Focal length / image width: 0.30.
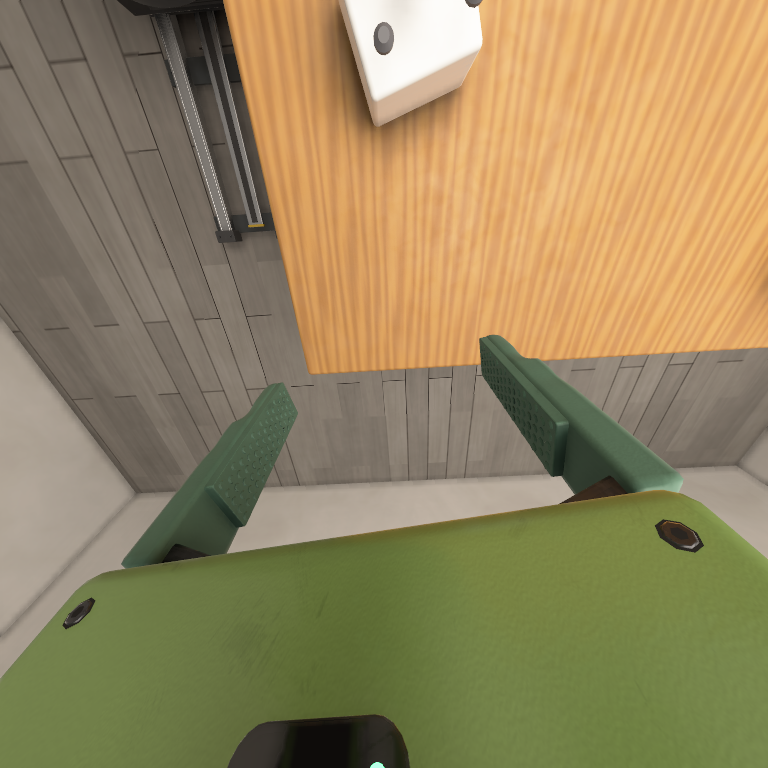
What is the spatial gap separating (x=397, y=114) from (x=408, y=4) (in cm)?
9.2

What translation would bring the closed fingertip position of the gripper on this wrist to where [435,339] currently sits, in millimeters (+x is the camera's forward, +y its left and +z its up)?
(367, -99, 82)

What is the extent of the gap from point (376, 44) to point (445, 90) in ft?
0.48

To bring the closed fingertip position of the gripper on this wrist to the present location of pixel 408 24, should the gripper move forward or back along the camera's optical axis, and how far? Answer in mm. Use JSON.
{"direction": "forward", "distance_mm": 115}

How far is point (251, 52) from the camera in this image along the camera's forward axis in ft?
1.09

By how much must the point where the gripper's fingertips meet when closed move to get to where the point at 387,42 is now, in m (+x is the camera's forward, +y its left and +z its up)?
(0.086, -0.004, 0.291)

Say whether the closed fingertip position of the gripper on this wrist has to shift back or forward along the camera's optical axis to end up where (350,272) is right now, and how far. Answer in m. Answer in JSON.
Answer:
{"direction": "forward", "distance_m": 0.309}

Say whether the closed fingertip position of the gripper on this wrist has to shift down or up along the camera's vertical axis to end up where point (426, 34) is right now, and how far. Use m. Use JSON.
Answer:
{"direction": "up", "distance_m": 0.340}

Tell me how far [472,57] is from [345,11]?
5.35 inches

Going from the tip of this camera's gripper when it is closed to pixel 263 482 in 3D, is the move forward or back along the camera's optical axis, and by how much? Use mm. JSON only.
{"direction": "back", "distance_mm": 34}

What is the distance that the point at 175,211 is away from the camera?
1.04 m

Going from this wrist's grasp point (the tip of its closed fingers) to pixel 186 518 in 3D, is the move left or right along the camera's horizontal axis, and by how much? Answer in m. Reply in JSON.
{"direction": "left", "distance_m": 0.057}

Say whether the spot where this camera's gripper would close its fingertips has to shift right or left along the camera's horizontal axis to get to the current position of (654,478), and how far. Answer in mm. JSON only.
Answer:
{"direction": "right", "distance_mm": 56}

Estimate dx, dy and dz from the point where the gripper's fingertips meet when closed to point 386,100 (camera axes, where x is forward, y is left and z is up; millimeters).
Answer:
(151, -4, 309)

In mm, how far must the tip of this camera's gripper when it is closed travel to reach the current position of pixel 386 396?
1304

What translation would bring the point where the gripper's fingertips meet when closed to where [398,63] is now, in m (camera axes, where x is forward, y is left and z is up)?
(0.128, -0.016, 0.323)

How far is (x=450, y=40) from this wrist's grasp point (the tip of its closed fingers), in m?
0.36

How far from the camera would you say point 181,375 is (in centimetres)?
138.6

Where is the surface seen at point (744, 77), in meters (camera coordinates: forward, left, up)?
(0.343, -0.457, 0.388)

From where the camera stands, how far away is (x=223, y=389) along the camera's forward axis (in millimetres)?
1427
